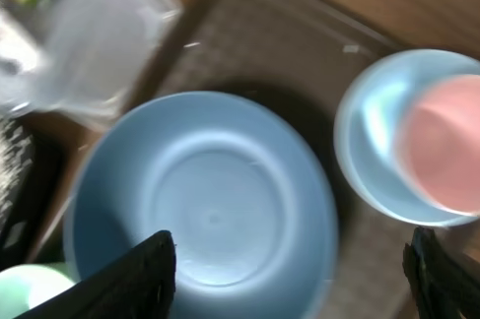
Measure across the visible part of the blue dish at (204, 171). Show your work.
Actual span ≈ 20.0 cm
Opposite edges: (72, 205), (333, 205)
Apparent span = 333 - 72 = 261 px
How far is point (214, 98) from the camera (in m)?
0.24
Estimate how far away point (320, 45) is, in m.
0.28
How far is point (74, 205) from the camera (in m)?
0.24
